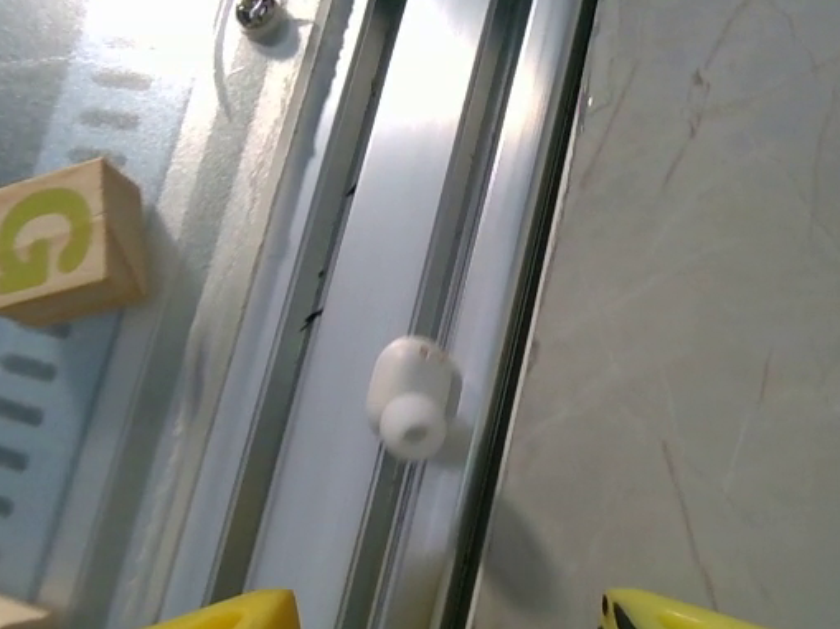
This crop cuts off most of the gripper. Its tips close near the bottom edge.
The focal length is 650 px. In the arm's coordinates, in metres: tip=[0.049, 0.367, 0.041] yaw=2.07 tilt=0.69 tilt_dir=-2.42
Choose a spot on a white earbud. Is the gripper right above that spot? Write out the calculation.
White earbud: pixel (415, 397)
Going straight down, the gripper lands at: (477, 600)
Offset right in the picture ≈ -0.009 m
Offset up in the picture ≈ 0.037 m
Picture right, in the arm's axes = (cos(yaw), sin(yaw)) = (cos(2.07), sin(2.07)) = (-0.479, 0.878)
Picture up, in the arm's axes = (-sin(yaw), cos(yaw)) = (-0.878, -0.479)
Move = offset right · picture right + offset up · picture up = -0.009 · (-0.479, 0.878) + 0.037 · (-0.878, -0.479) = (-0.028, -0.026) m
New position = tip + move = (0.049, 0.367) + (-0.028, -0.026) = (0.021, 0.341) m
Length of the move = √((-0.028)² + (-0.026)²) = 0.038 m
Lined up (within 0.02 m)? 0.038 ≥ 0.02, so no
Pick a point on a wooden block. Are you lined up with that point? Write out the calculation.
Wooden block: pixel (58, 240)
Going straight down, the gripper lands at: (477, 600)
Offset right in the picture ≈ -0.086 m
Offset up in the picture ≈ 0.074 m
Picture right, in the arm's axes = (cos(yaw), sin(yaw)) = (cos(2.07), sin(2.07)) = (-0.479, 0.878)
Picture up, in the arm's axes = (-sin(yaw), cos(yaw)) = (-0.878, -0.479)
Move = offset right · picture right + offset up · picture up = -0.086 · (-0.479, 0.878) + 0.074 · (-0.878, -0.479) = (-0.024, -0.111) m
New position = tip + move = (0.049, 0.367) + (-0.024, -0.111) = (0.025, 0.256) m
Length of the move = √((-0.024)² + (-0.111)²) = 0.114 m
Lined up (within 0.02 m)? 0.114 ≥ 0.02, so no
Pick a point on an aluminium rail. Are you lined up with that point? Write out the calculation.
Aluminium rail: pixel (415, 180)
Going straight down, the gripper lands at: (477, 600)
Offset right in the picture ≈ -0.012 m
Offset up in the picture ≈ 0.087 m
Picture right, in the arm's axes = (cos(yaw), sin(yaw)) = (cos(2.07), sin(2.07)) = (-0.479, 0.878)
Picture up, in the arm's axes = (-sin(yaw), cos(yaw)) = (-0.878, -0.479)
Move = offset right · picture right + offset up · picture up = -0.012 · (-0.479, 0.878) + 0.087 · (-0.878, -0.479) = (-0.071, -0.052) m
New position = tip + move = (0.049, 0.367) + (-0.071, -0.052) = (-0.022, 0.315) m
Length of the move = √((-0.071)² + (-0.052)²) = 0.088 m
Lined up (within 0.02 m)? 0.088 ≥ 0.02, so no
